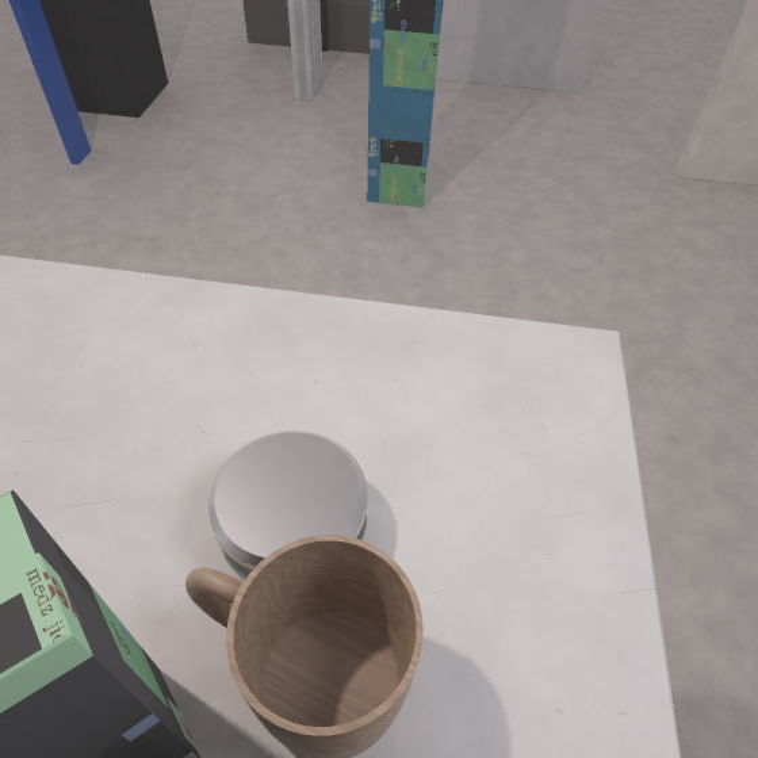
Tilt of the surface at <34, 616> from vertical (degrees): 90 degrees
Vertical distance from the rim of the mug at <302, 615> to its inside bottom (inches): 2.9 inches
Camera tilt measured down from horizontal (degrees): 49 degrees
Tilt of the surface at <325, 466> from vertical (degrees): 90 degrees
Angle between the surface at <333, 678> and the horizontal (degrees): 0 degrees
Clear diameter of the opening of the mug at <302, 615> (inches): 2.8 inches
